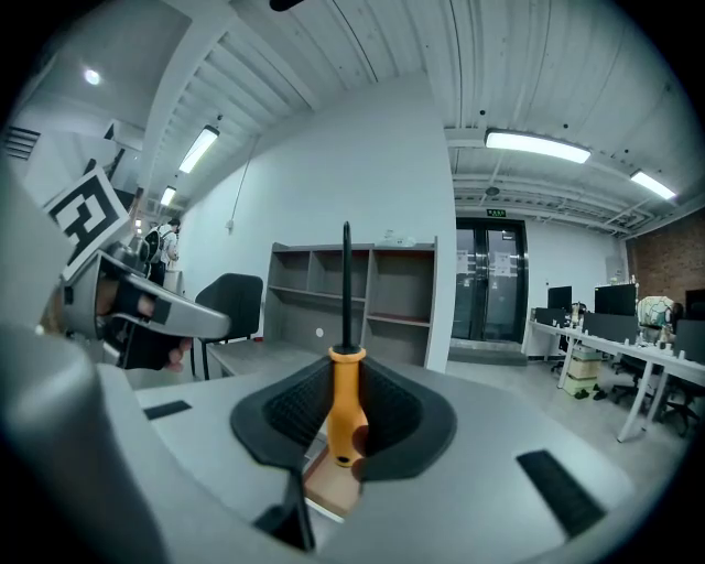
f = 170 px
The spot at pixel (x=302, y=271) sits 97.1 cm from the camera.
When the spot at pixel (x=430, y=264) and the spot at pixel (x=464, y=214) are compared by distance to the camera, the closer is the spot at pixel (x=430, y=264).
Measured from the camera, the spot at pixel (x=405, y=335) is 69.9 cm away.
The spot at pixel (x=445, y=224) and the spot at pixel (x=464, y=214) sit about 296.5 cm from each other.
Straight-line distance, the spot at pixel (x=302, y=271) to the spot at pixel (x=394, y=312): 58.1 cm.
